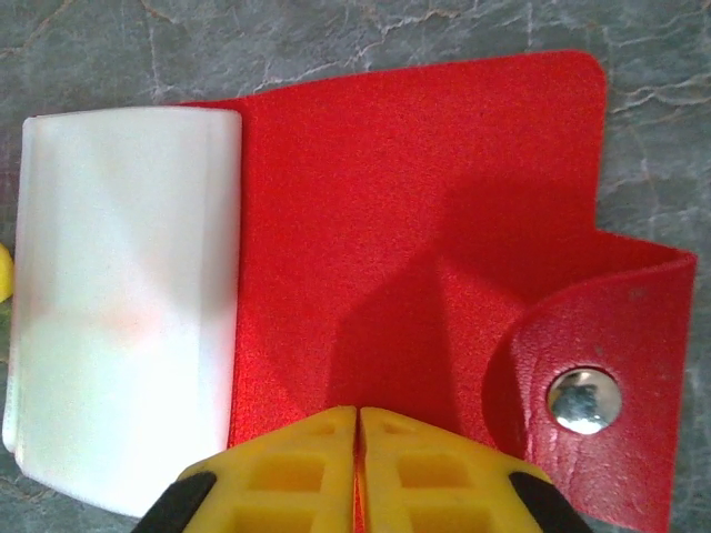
The distance between the lens and point column 582, row 193 is 76mm.
The distance between the lens and point column 602, row 44 is 76mm.
The distance between the lens and point column 418, row 268 is 87mm.
In camera coordinates, point column 566, row 107 has a depth of 77mm.
Point column 672, row 340 appears at a camera distance of 71mm.
The straight-line distance between point column 566, row 107 and point column 602, row 44 is 12mm.
Looking through the camera, point column 121, row 188 is about 103mm away.
Seen from the camera, point column 339, row 268 lies at a depth of 94mm.
